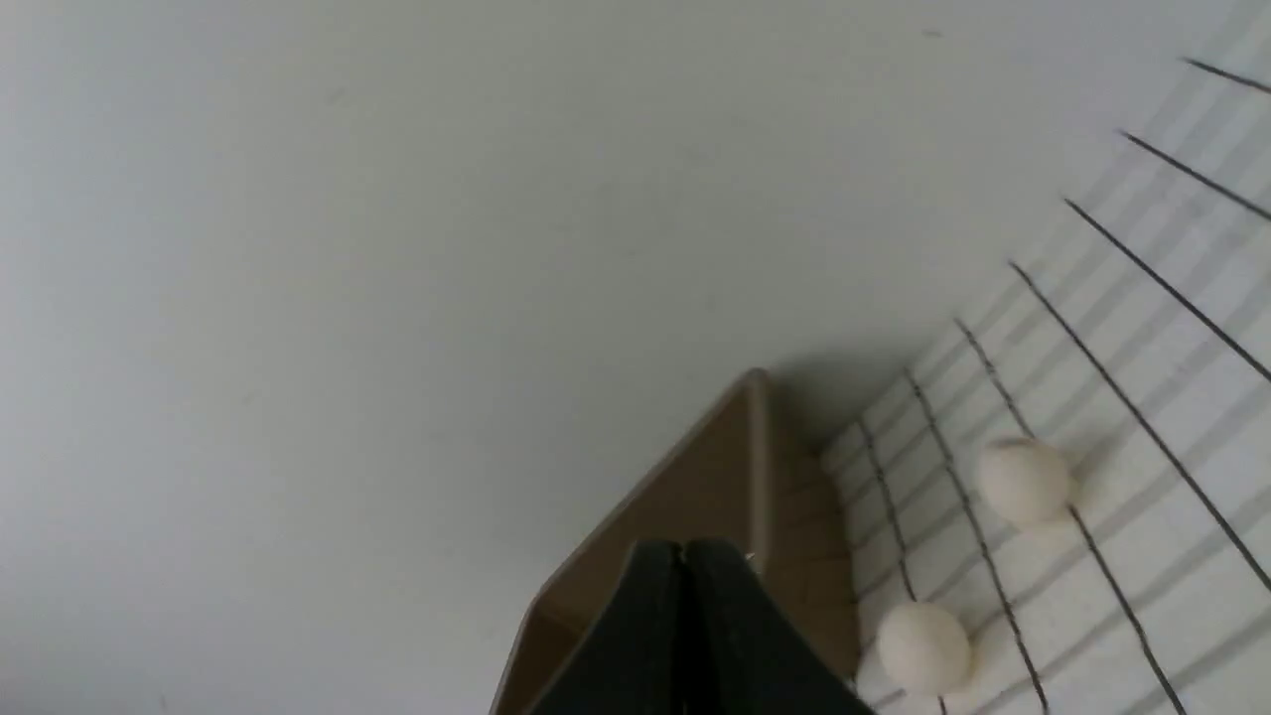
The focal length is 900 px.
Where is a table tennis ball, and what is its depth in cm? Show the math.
Position in the image: (924, 646)
Opposite edges: (879, 648), (970, 648)
Size in pixels = 970 - 879 = 91 px
True size ≈ 4.2 cm
Distance from the camera = focal length * true size / size in pixels = 900 * 4.2 / 91 = 41.5 cm
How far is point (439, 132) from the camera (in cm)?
51.1
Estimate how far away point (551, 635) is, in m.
0.703
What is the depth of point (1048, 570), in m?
0.437
